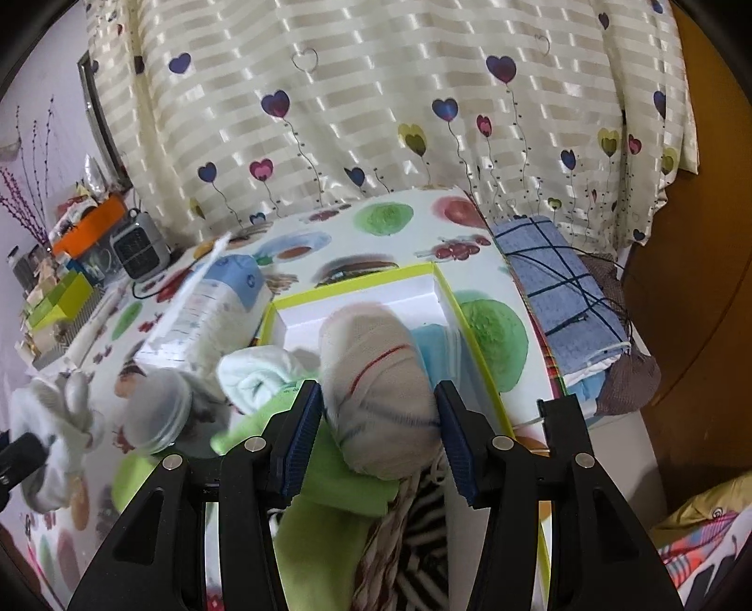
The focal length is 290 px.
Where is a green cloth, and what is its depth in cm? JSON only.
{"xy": [330, 484], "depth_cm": 10.0}
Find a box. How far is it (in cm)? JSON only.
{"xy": [419, 295], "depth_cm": 25.8}
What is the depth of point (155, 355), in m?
0.186
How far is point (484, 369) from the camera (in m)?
0.161
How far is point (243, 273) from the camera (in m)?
0.258
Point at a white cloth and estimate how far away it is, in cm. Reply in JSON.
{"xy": [382, 414], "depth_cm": 10.3}
